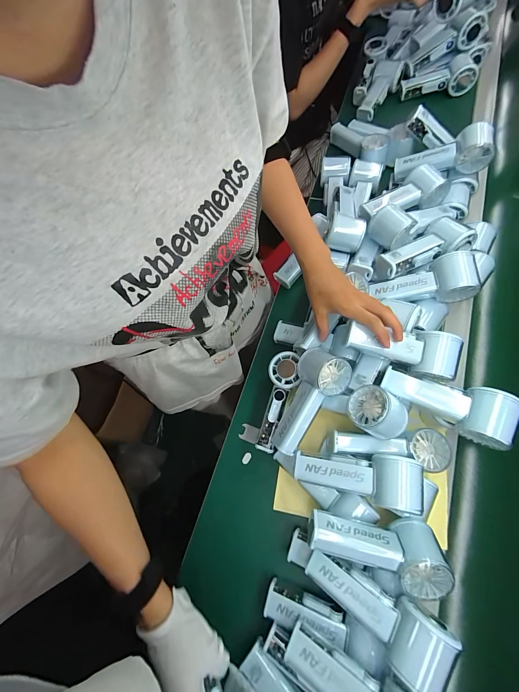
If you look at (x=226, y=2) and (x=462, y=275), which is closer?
(x=226, y=2)

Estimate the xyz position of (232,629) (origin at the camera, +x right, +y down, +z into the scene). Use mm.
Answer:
(-35, 370, 371)

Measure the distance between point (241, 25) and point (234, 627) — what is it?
60.3cm

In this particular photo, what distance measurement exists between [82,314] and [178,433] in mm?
1102

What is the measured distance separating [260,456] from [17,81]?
453 mm

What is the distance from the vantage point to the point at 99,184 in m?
0.163

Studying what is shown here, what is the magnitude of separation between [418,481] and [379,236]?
37.0cm

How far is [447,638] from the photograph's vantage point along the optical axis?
0.901 ft

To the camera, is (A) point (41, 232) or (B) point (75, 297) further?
(B) point (75, 297)

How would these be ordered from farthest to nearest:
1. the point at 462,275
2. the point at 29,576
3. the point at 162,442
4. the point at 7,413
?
1. the point at 162,442
2. the point at 29,576
3. the point at 462,275
4. the point at 7,413

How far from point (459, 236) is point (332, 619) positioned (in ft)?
1.821

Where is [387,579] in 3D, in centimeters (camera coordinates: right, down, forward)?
(15.0, 27.2, 33.2)

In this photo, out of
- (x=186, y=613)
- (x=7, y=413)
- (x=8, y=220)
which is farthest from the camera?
(x=186, y=613)

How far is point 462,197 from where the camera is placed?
518mm

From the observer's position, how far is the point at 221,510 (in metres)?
0.437

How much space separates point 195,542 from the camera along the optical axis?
0.421 m

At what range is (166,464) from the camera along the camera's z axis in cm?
113.2

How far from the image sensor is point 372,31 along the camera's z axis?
2.461 ft

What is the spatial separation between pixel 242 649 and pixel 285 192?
0.593m

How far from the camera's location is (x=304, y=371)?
1.382 feet

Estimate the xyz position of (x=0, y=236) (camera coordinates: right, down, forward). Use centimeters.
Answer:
(-12.9, -5.4, 14.2)

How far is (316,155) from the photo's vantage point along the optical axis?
891 millimetres
